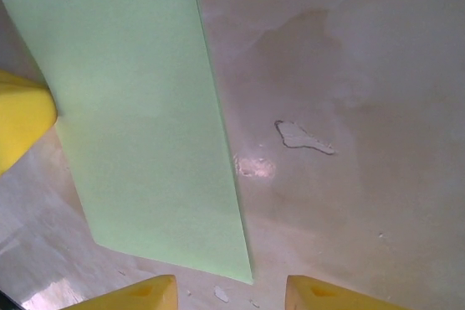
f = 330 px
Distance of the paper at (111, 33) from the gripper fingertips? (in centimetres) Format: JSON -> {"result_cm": 9.2}
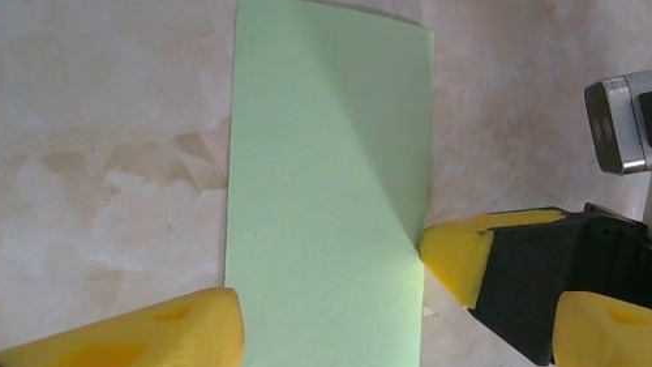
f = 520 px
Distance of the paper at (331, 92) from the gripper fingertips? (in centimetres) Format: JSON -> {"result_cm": 12.8}
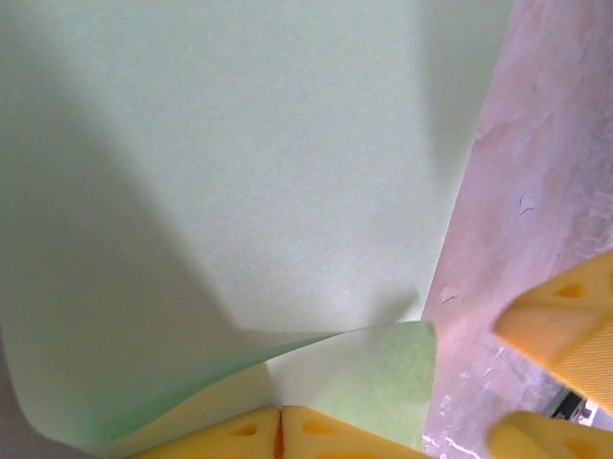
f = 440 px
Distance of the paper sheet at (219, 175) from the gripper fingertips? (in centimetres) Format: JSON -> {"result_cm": 5.7}
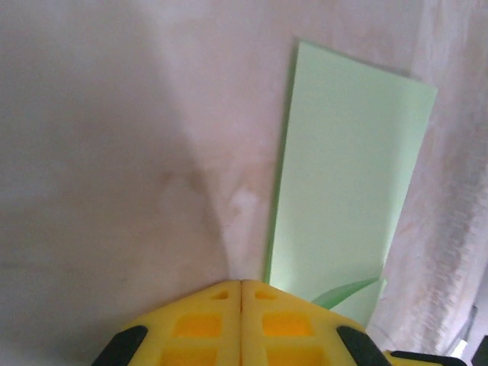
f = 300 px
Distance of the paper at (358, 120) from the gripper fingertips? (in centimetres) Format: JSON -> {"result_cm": 8.0}
